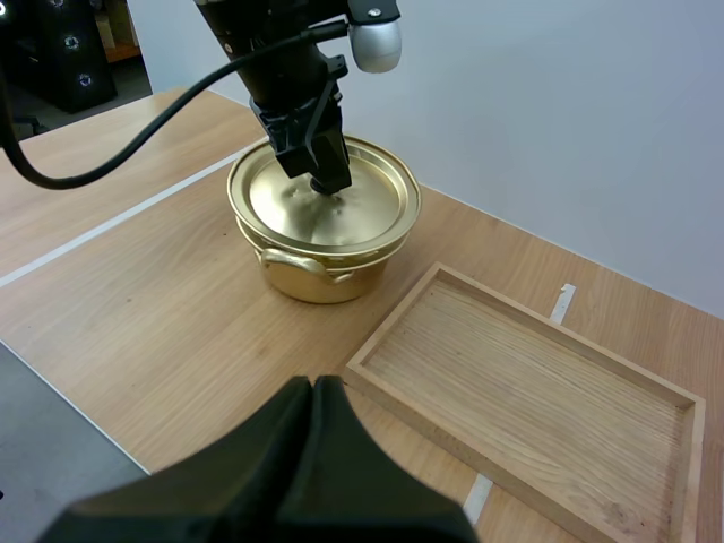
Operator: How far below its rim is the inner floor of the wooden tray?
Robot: 1.5 cm
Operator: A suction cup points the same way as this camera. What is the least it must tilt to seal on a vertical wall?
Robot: 45 degrees
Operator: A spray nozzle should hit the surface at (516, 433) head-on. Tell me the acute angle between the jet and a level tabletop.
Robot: 90 degrees
